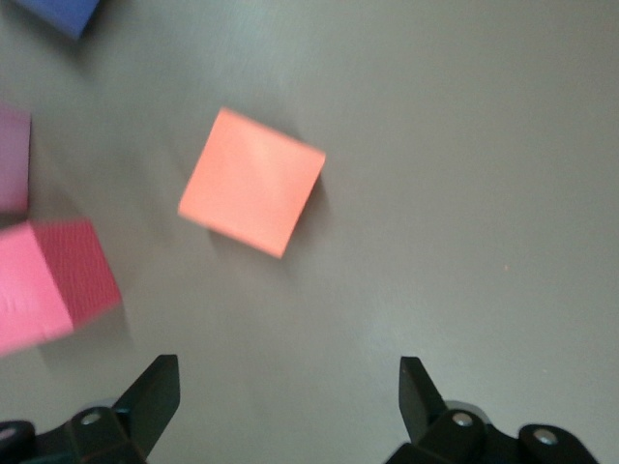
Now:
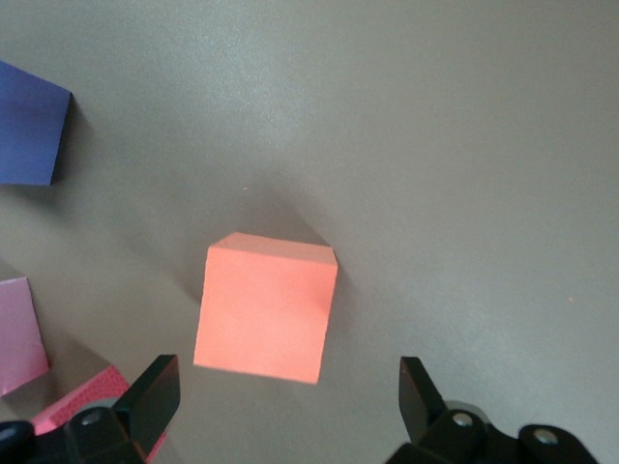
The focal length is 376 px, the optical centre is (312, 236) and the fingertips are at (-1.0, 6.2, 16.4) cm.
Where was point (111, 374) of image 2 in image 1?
[86, 225]
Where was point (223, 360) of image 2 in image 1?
[205, 214]
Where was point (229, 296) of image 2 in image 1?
[226, 159]
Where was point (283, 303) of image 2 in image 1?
[269, 179]
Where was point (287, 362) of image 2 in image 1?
[260, 230]
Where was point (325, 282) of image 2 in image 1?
[308, 174]
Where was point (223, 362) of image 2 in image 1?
[204, 216]
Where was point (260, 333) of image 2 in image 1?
[243, 199]
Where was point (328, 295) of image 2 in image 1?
[308, 185]
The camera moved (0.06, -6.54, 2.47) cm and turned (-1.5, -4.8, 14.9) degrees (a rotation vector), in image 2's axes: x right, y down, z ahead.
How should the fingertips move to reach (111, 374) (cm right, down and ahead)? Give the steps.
In image 1: (86, 225)
Lens distortion: small
Without the rotation = (86, 225) rotated by (1.5, 4.8, -14.9) degrees = (130, 268)
Shift in y = 268 − 374 = -106 px
Pixels from centre = 268 − 236 = 32 px
Depth = (focal length × move down − pixels from centre × move ahead) / shift = (376 × (-6.54) − 32 × 2.47) / (-106) = (-2459.04 − 79.04) / (-106) = -2538.08 / (-106) = 23.9 cm
Right of the camera ≈ -12.9 cm
Down from the camera ≈ 8.9 cm
From the fingertips = (right, down, depth) − fingertips = (-12.9, 8.9, 23.9) − (-1.0, 6.2, 16.4) = (-11.9, 2.7, 7.5) cm
Between the fingers? no
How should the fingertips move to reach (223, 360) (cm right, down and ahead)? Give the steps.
In image 1: (205, 214)
Lens distortion: small
Without the rotation = (205, 214) rotated by (1.5, 4.8, -14.9) degrees = (235, 228)
Shift in y = 228 − 360 = -132 px
Pixels from centre = 228 − 236 = -8 px
Depth = (focal length × move down − pixels from centre × move ahead) / shift = (376 × (-6.54) − (-8) × 2.47) / (-132) = (-2459.04 − (-19.76)) / (-132) = -2439.28 / (-132) = 18.5 cm
Right of the camera = (x − centre x) × depth / focal length = (223 − 312) × 18.5 / 376 = -4.4 cm
Down from the camera = (y − centre y) × depth / focal length = (360 − 236) × 18.5 / 376 = 6.1 cm
From the fingertips = (right, down, depth) − fingertips = (-4.4, 6.1, 18.5) − (-1.0, 6.2, 16.4) = (-3.4, -0.1, 2.1) cm
Between the fingers? no
